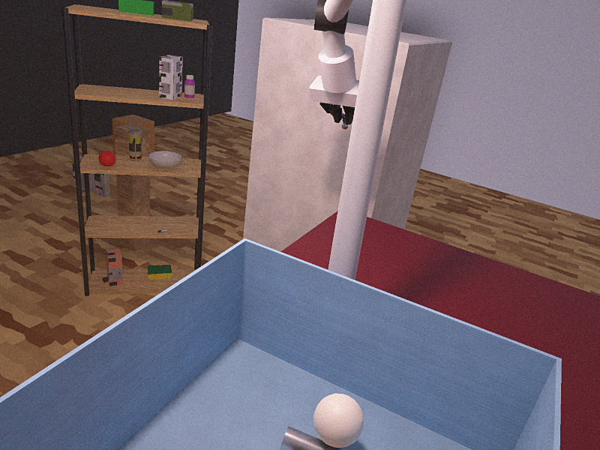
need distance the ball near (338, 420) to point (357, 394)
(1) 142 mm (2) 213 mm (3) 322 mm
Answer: 1
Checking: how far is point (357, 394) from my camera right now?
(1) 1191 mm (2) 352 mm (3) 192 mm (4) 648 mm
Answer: 4
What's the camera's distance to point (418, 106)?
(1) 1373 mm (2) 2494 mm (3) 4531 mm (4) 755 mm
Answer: 1
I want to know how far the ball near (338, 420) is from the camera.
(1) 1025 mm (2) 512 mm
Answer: 2
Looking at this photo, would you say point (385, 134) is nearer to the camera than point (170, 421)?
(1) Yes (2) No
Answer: 2
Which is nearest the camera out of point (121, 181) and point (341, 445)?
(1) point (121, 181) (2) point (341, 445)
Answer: 2
